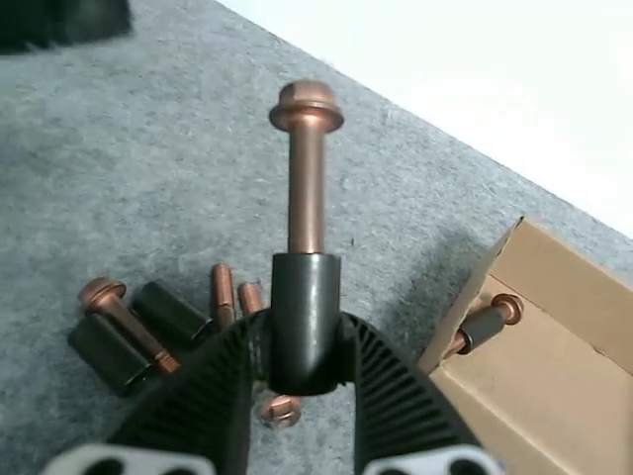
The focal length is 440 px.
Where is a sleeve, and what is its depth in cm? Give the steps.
Pixel: (306, 292)
Endpoints: (303, 395), (306, 253)
Size in pixels = √((306 − 303)² + (395 − 253)²) = 142 px
True size ≈ 3.5 cm
Depth = focal length × true size ÷ size in pixels = 440 × 3.5 ÷ 142 = 10.8 cm
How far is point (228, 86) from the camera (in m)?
0.368
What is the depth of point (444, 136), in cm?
44.3
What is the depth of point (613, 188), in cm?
42.1
